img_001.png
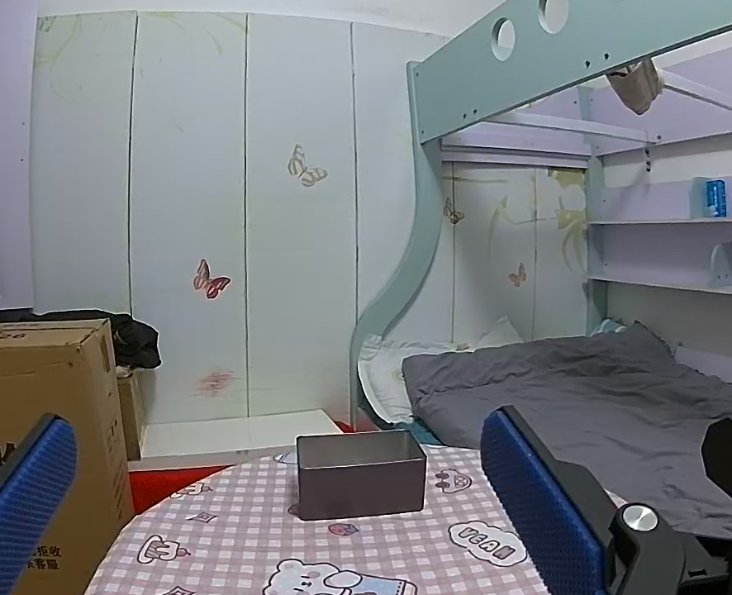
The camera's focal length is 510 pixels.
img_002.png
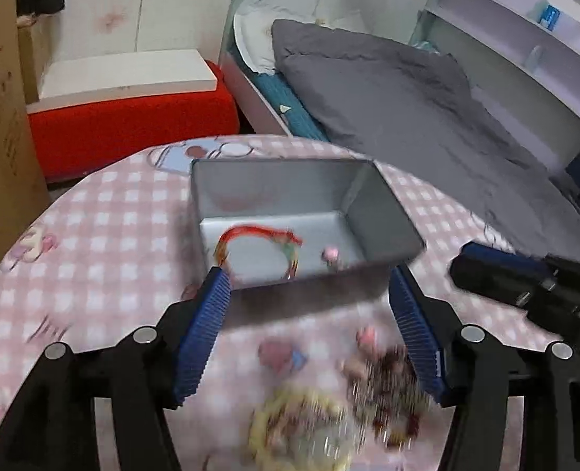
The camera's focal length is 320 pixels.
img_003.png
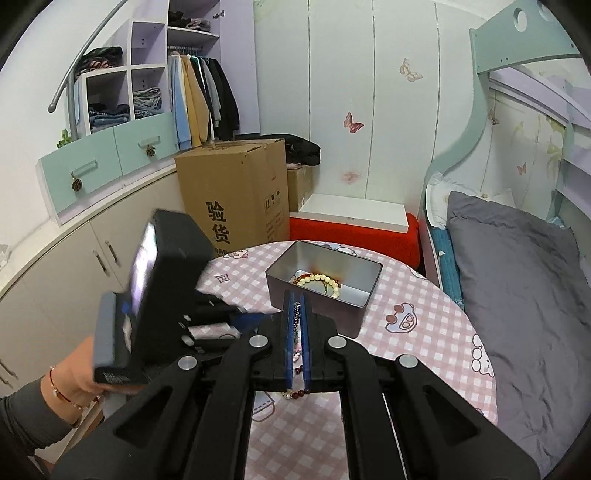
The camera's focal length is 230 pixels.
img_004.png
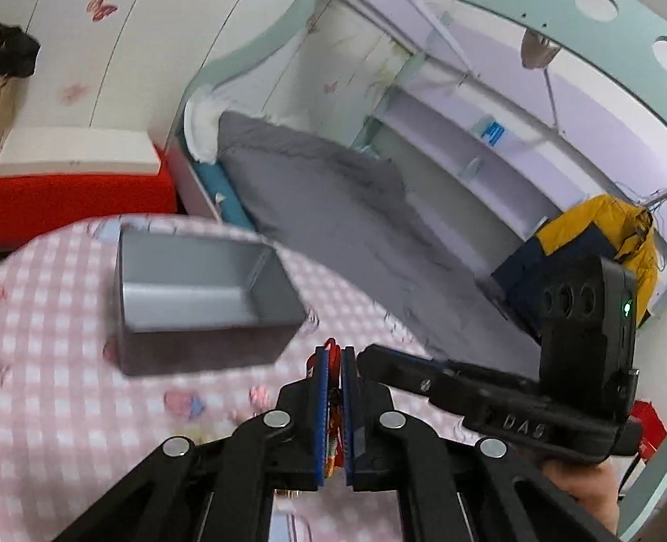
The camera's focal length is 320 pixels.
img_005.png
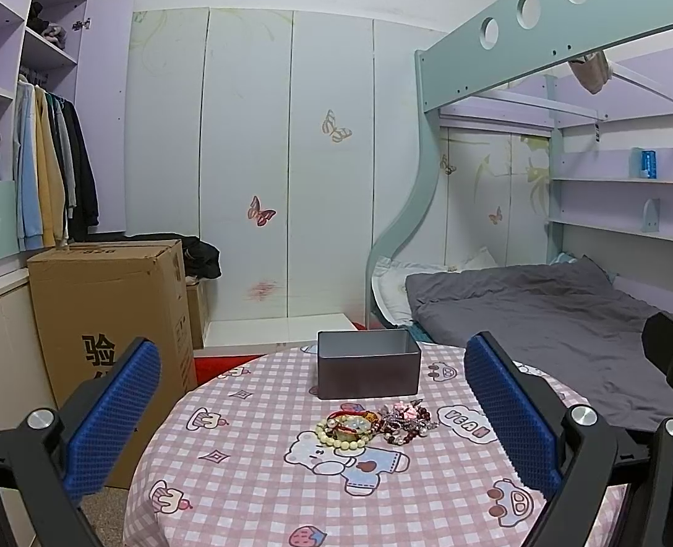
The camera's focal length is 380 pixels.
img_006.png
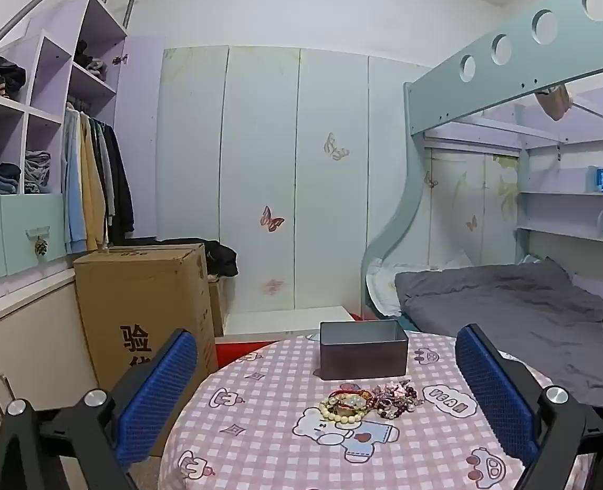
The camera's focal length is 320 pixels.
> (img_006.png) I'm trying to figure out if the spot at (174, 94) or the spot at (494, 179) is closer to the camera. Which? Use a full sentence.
Depth-wise, of the spot at (174, 94) and the spot at (494, 179), the nearer is the spot at (174, 94).
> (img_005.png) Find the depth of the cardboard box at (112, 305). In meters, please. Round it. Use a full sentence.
From the lens, the cardboard box at (112, 305) is about 0.9 meters away.
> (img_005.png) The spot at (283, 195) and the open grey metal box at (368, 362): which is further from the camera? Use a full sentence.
Of the spot at (283, 195) and the open grey metal box at (368, 362), the one sitting further away is the spot at (283, 195).
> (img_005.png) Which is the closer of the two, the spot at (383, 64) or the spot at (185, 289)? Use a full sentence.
Checking the spot at (383, 64) against the spot at (185, 289), the one with less depth is the spot at (185, 289).
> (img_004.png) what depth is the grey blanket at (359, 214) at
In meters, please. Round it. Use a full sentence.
The distance between the lens and the grey blanket at (359, 214) is 1.2 meters.
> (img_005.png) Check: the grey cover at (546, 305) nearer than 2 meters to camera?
Yes.
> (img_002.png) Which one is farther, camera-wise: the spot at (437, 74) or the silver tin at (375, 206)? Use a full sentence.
Between the spot at (437, 74) and the silver tin at (375, 206), the more distant from the lens is the spot at (437, 74).
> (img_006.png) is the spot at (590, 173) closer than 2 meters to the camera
Yes.
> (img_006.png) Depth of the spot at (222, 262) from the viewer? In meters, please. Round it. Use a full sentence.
Seen from the camera, the spot at (222, 262) lies at a depth of 1.4 meters.
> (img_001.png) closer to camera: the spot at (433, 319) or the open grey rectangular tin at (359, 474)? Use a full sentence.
Comparing how far the spot at (433, 319) and the open grey rectangular tin at (359, 474) are from the camera, the nearer is the open grey rectangular tin at (359, 474).
